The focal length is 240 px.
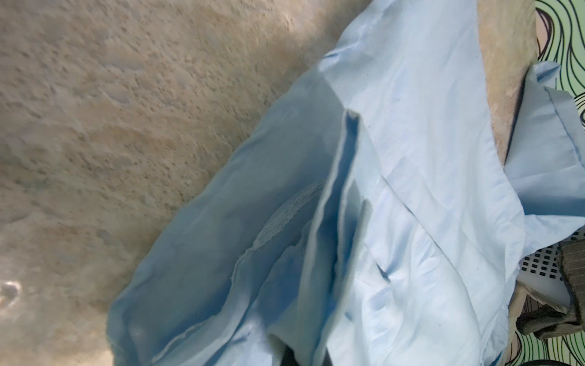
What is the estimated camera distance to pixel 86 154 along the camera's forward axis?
87 millimetres

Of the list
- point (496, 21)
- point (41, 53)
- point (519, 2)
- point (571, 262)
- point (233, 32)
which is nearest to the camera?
point (41, 53)

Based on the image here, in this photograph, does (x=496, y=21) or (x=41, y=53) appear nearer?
(x=41, y=53)

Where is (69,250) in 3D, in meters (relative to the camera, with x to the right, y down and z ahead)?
(-0.079, 0.023, 0.086)

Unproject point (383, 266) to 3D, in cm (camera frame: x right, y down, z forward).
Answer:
(6.0, 5.1, 14.9)

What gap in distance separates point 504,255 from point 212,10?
416 mm

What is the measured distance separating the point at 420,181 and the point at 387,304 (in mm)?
83

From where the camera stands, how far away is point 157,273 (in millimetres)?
100

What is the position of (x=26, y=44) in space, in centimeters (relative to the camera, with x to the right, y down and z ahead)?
(-8.0, -3.9, 7.8)

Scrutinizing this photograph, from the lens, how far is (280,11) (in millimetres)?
121

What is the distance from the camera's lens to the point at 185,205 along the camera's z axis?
4.15 inches

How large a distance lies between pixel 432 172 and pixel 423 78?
0.206ft

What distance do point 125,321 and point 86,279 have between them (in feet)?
0.071

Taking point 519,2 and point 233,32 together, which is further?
point 519,2

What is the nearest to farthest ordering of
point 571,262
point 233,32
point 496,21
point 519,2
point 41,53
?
point 41,53 < point 233,32 < point 496,21 < point 519,2 < point 571,262

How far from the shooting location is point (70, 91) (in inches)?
3.29

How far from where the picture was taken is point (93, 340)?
92 mm

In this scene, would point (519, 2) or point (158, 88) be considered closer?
point (158, 88)

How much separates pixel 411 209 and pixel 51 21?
0.619ft

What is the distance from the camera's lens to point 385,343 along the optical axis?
0.164m

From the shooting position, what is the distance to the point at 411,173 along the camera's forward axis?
0.154m

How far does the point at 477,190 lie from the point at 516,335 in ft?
2.409

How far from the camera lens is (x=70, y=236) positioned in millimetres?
86
